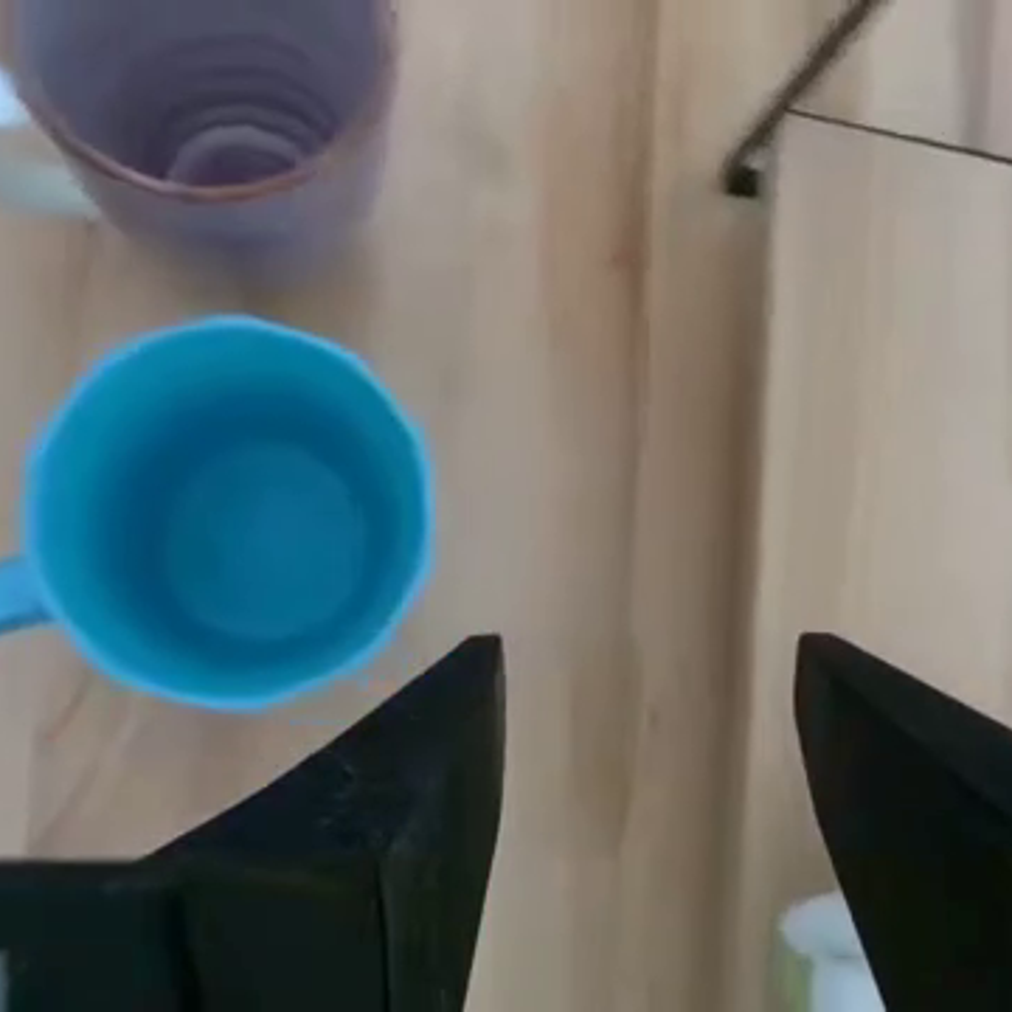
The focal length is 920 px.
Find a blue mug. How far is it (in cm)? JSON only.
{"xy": [231, 507], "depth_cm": 28.8}
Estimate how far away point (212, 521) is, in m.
0.286
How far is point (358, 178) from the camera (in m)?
0.242
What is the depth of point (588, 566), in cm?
32.1
